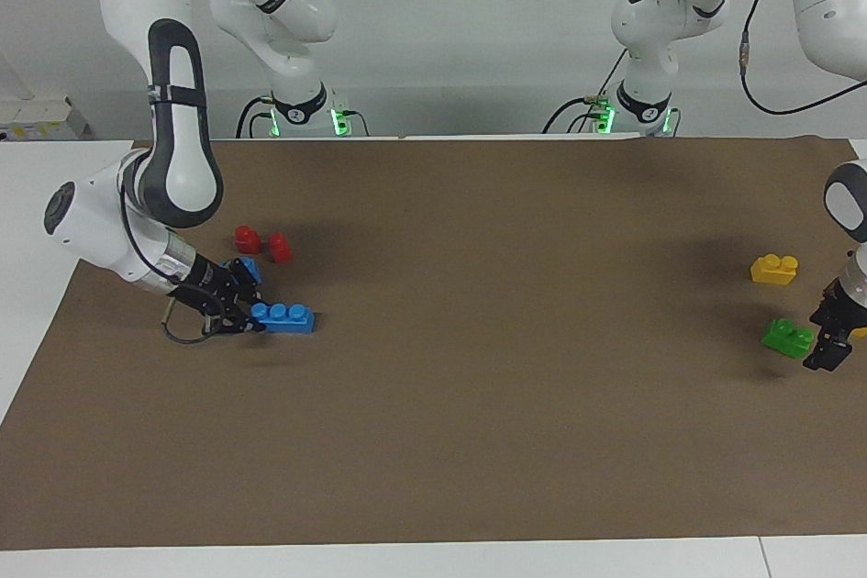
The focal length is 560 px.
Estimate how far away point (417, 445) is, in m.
0.860
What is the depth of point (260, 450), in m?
0.850
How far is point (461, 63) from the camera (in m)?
1.837
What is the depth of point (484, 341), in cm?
96.3
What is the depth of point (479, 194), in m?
1.155
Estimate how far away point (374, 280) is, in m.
1.030
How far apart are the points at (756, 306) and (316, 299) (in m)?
0.787
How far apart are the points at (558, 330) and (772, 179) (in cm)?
59.8
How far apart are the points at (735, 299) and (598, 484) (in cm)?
42.7
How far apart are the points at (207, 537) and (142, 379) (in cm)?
28.6
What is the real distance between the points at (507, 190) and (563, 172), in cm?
13.1
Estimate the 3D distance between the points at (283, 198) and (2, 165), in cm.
60.3
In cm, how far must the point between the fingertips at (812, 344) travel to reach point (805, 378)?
6.0
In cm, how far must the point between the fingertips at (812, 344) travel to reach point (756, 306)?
11.3
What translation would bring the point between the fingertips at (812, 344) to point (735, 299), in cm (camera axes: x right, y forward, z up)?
-8.1, 9.7, 6.4
